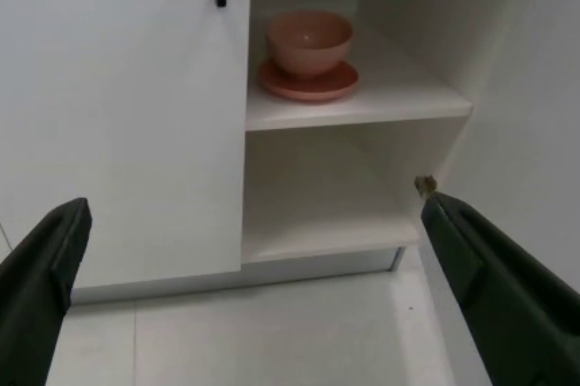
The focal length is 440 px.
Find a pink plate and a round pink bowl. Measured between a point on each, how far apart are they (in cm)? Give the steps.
Pink plate: at (327, 88), depth ~ 70.6 cm
Round pink bowl: at (308, 35), depth ~ 77.6 cm
Gap across the image ~ 12.0 cm
Depth gap = 77.6 - 70.6 = 7.0 cm
Distance = sqrt(gap across the image**2 + depth gap**2) = sqrt(12.0**2 + 7.0**2) = 13.9 cm
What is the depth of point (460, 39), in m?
0.702
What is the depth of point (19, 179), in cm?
63.8
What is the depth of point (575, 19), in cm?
52.5
